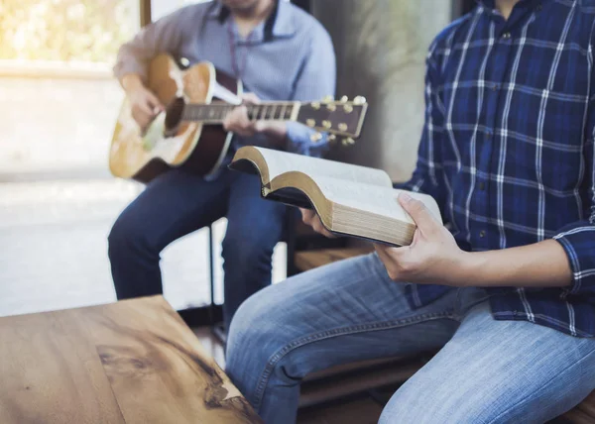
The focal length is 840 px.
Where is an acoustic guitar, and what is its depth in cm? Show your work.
Pixel: (206, 118)
Opposite edges: (113, 134), (365, 104)
Size in the image = sqrt((365 - 113)^2 + (134 - 104)^2) = 254 px
Real size: about 67.3 cm
Distance = focal length * real size / size in the image = 840 * 67.3 / 254 = 222.6 cm
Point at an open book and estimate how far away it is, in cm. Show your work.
Pixel: (334, 193)
Opposite edges: (235, 156), (441, 221)
Size in the image = sqrt((441 - 235)^2 + (221 - 156)^2) = 216 px
Real size: about 32.1 cm
Distance = focal length * real size / size in the image = 840 * 32.1 / 216 = 124.8 cm
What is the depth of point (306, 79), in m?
2.362
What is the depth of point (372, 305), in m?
1.528
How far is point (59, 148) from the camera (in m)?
2.369
